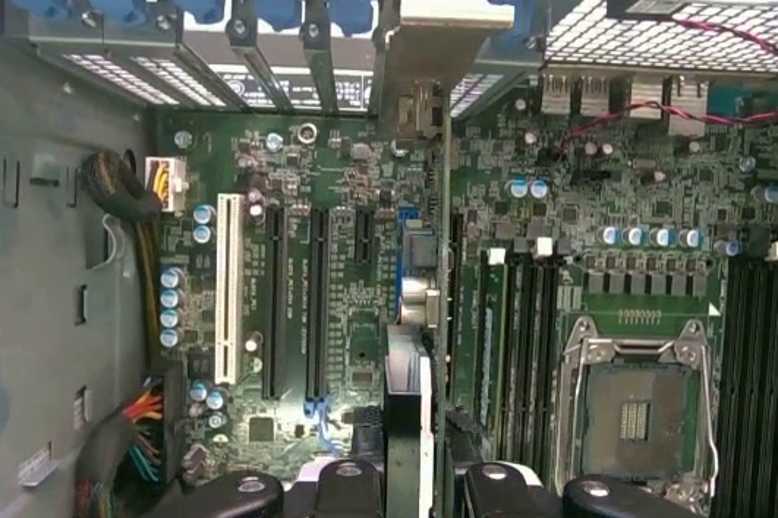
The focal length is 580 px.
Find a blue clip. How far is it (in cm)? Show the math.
Pixel: (274, 0)
Opposite edges: (255, 3), (301, 3)
Apparent size = 301 − 255 = 46 px
Actual size ≈ 1.1 cm
Distance = focal length × actual size ÷ apparent size = 580 × 1.1 ÷ 46 = 13.9 cm
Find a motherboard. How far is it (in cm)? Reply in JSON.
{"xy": [355, 182], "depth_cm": 26.6}
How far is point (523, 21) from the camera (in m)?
0.148
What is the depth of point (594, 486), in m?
0.097
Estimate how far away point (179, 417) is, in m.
0.255
